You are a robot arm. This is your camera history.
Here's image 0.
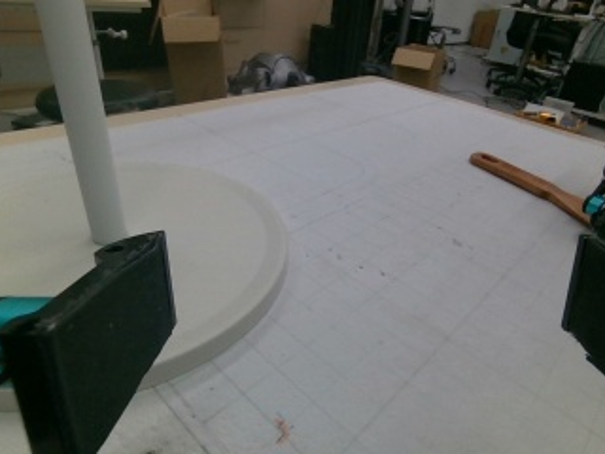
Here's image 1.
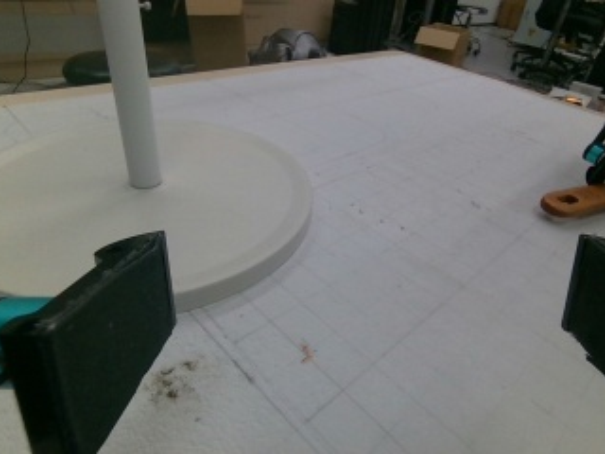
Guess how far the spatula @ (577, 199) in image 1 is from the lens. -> Along the camera's viewing axis, the spatula @ (577, 199) in image 1 is 30.6 centimeters out.
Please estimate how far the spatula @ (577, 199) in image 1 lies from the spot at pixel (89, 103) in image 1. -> A string stretched from the spatula @ (577, 199) in image 1 to the spot at pixel (89, 103) in image 1 would measure 43.8 centimeters.
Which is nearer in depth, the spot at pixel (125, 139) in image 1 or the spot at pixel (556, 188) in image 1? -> Between the spot at pixel (125, 139) in image 1 and the spot at pixel (556, 188) in image 1, the lens is nearest to the spot at pixel (125, 139) in image 1.
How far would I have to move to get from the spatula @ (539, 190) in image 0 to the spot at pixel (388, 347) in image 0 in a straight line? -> The distance from the spatula @ (539, 190) in image 0 to the spot at pixel (388, 347) in image 0 is 26.7 centimeters.
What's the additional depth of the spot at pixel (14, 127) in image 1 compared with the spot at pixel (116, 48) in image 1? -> The camera's distance to the spot at pixel (14, 127) in image 1 is greater than its distance to the spot at pixel (116, 48) in image 1 by 12.6 centimeters.
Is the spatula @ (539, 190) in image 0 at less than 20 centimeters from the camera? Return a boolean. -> false
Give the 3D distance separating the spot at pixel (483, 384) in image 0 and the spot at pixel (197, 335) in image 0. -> A straight line from the spot at pixel (483, 384) in image 0 to the spot at pixel (197, 335) in image 0 would be 13.6 centimeters long.
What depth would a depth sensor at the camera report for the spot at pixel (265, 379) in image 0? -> The depth at the spot at pixel (265, 379) in image 0 is 18.5 centimeters.
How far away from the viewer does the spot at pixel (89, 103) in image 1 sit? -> The spot at pixel (89, 103) in image 1 lies at roughly 40.1 centimeters from the camera.
